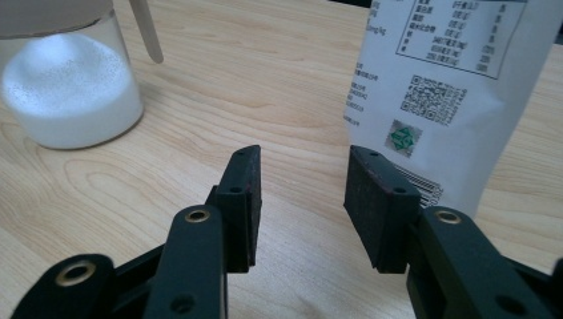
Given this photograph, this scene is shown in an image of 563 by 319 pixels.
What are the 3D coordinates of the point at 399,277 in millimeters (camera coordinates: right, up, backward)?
(56, -56, -137)

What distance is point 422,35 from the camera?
112 mm

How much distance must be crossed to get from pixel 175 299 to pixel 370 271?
114 millimetres

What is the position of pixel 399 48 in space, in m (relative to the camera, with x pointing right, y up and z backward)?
(0.049, 0.046, -0.119)

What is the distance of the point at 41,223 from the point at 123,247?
49 millimetres

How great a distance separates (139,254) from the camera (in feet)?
0.46

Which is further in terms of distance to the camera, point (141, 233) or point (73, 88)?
point (73, 88)

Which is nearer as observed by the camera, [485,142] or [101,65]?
[485,142]

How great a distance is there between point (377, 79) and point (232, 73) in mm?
181

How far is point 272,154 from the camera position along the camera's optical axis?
0.645 ft

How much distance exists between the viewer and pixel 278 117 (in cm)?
22.9

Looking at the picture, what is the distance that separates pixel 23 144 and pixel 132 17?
0.26 m

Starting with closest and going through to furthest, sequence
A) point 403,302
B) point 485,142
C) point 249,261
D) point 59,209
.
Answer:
point 249,261 < point 485,142 < point 403,302 < point 59,209

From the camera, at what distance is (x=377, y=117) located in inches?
5.15

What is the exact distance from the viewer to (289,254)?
0.14 m

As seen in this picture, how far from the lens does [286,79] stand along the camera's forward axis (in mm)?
276

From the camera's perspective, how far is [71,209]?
15.7 centimetres
